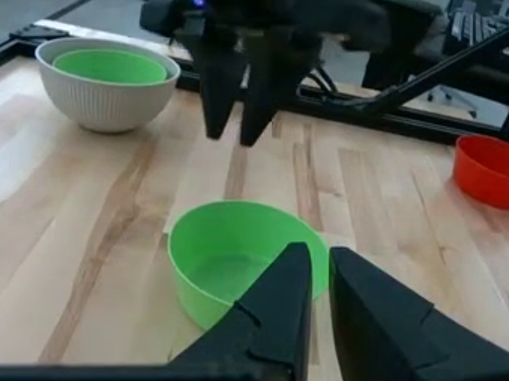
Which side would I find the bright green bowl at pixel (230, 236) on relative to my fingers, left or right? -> left
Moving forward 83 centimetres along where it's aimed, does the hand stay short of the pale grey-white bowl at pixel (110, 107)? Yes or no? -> No
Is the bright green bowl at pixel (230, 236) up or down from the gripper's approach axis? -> down
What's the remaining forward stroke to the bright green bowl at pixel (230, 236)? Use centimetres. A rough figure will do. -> 27
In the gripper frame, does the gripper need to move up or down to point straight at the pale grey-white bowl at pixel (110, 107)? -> down
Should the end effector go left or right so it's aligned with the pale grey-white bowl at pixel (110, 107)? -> left
